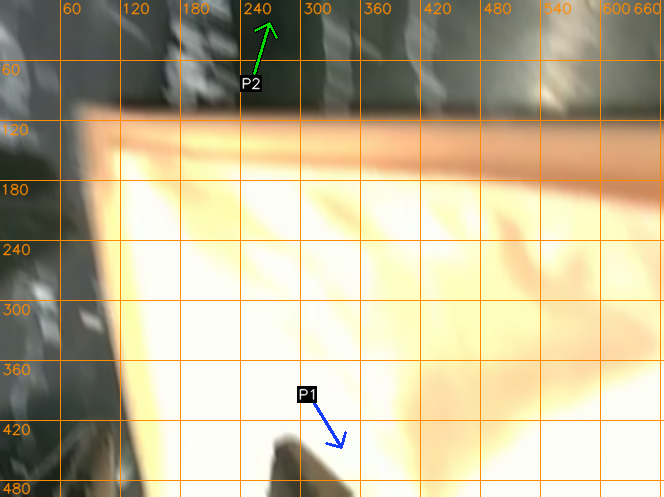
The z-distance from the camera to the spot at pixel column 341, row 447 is 266 mm.
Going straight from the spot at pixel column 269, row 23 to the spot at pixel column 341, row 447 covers 126 mm.
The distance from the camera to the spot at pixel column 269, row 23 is 237 mm.
